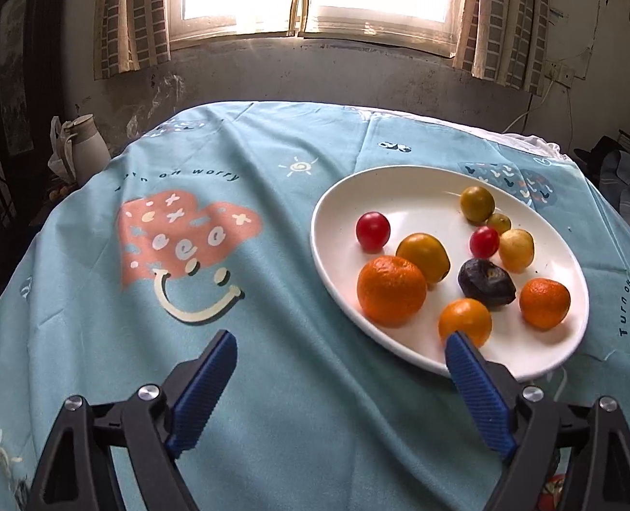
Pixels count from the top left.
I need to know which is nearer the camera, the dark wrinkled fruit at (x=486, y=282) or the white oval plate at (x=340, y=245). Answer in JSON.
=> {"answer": "dark wrinkled fruit"}
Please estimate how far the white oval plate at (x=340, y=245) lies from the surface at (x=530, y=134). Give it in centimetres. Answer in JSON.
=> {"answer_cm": 116.4}
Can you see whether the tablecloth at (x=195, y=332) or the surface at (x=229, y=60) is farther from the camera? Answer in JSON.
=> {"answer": "surface at (x=229, y=60)"}
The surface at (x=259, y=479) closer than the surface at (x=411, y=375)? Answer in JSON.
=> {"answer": true}
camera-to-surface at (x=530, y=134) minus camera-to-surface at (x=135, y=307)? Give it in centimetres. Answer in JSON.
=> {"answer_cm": 69.8}
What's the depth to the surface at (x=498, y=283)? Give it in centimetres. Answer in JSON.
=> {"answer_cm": 19.1}
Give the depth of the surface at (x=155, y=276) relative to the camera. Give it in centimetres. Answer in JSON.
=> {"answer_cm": 21.5}
